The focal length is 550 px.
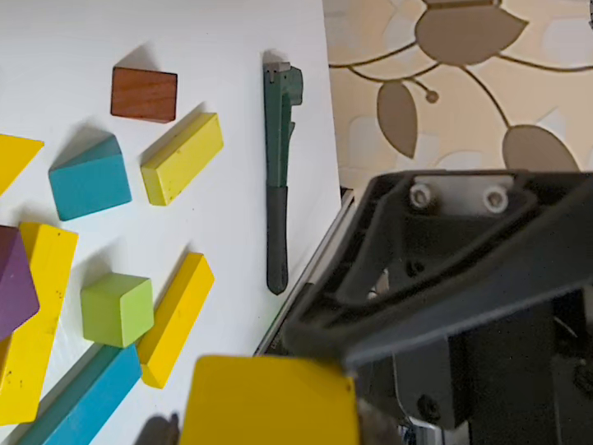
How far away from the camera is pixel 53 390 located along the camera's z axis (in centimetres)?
32.3

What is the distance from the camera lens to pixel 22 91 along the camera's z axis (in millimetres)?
274

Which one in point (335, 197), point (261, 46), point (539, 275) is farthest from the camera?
point (335, 197)

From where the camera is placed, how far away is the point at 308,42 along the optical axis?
2.072 ft

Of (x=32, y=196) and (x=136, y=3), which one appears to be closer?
(x=32, y=196)

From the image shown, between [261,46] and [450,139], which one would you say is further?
[450,139]

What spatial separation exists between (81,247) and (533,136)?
0.616 metres

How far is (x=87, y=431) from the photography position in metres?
0.331

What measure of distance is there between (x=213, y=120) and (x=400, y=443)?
361 mm

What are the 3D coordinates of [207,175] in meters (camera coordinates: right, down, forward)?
(-0.075, -0.039, 0.455)

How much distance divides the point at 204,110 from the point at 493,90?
17.84 inches

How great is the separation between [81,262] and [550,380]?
0.871 feet

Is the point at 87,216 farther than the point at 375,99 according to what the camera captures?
No

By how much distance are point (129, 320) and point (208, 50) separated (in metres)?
0.213

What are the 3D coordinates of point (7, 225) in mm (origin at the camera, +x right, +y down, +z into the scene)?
(-135, 0, 253)

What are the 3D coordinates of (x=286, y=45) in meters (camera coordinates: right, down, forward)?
(-0.012, -0.181, 0.576)

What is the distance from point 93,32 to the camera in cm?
31.4

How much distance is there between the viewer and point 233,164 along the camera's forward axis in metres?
0.490

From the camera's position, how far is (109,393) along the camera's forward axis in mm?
346

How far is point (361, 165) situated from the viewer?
849 millimetres

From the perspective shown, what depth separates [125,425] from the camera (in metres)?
0.386

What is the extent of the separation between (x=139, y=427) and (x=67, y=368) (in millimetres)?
90

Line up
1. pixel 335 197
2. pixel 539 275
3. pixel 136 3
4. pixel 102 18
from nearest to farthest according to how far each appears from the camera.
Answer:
pixel 539 275 < pixel 102 18 < pixel 136 3 < pixel 335 197
